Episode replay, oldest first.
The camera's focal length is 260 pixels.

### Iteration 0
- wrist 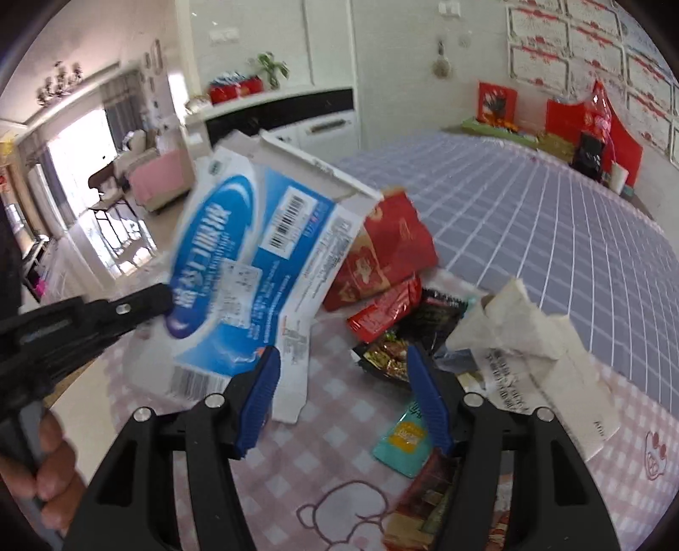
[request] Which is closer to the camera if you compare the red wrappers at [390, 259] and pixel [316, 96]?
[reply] the red wrappers at [390, 259]
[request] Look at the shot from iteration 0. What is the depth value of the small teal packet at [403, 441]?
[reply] 13.3 centimetres
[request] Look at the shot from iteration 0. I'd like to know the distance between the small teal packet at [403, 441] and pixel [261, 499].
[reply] 9.4 centimetres

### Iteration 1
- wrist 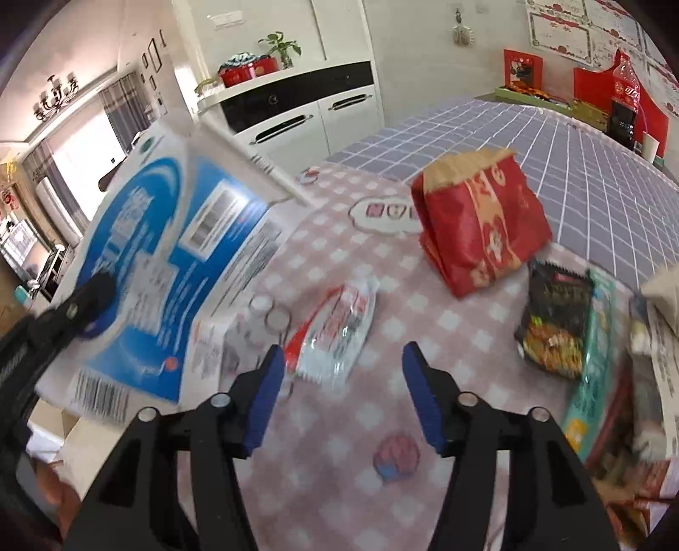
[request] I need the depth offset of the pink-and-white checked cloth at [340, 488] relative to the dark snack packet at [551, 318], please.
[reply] -2.2 centimetres

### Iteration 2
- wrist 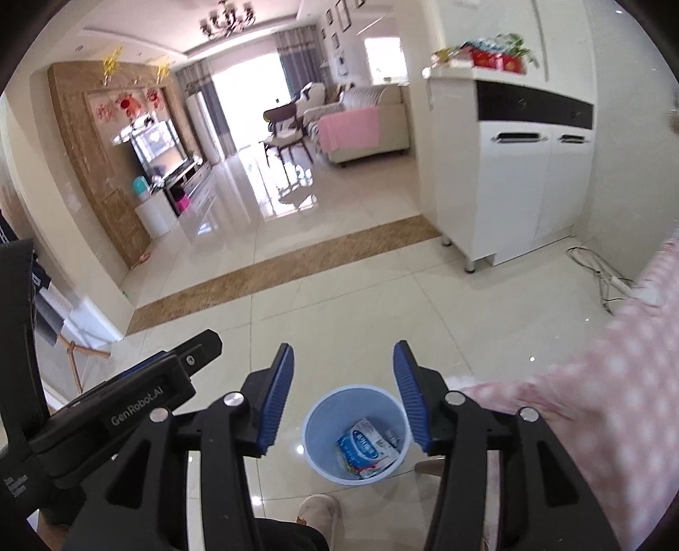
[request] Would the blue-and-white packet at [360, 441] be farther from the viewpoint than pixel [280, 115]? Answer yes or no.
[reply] no

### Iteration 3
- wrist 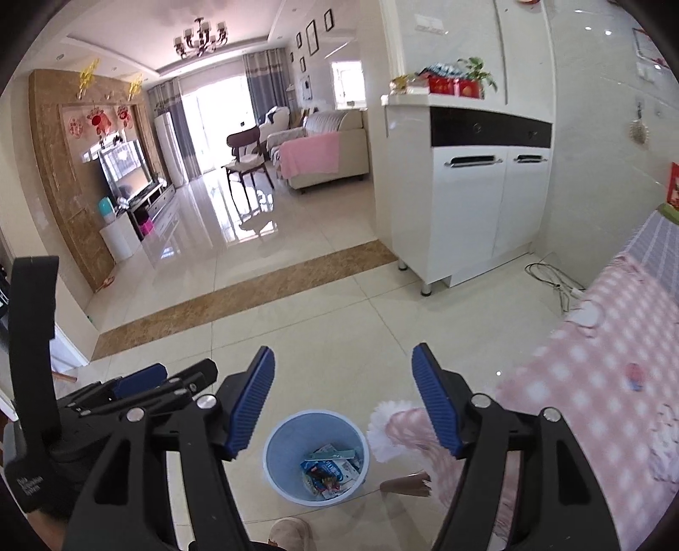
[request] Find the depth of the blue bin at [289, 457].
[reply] 57.7 centimetres
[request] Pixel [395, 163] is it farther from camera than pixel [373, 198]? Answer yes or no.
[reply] no
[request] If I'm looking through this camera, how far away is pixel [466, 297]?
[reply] 114.8 centimetres
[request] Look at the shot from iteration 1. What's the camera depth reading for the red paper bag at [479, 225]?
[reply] 13.8 centimetres
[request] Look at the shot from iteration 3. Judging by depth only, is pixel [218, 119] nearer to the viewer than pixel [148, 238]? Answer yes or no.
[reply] no
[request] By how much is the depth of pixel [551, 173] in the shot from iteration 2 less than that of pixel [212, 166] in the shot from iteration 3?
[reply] 386.9 centimetres
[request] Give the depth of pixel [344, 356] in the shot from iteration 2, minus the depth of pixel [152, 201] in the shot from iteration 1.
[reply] 81.6 centimetres
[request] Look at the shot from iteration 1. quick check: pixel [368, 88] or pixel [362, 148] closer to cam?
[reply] pixel [362, 148]
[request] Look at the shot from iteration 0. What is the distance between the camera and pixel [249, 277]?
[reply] 16.7 centimetres
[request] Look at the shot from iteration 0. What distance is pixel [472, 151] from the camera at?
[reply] 51.6 centimetres
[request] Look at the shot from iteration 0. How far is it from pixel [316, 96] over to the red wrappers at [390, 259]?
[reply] 125.2 centimetres
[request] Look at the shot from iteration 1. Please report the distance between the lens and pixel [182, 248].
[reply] 12.9 centimetres
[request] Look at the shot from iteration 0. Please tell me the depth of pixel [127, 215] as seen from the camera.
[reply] 234.9 centimetres
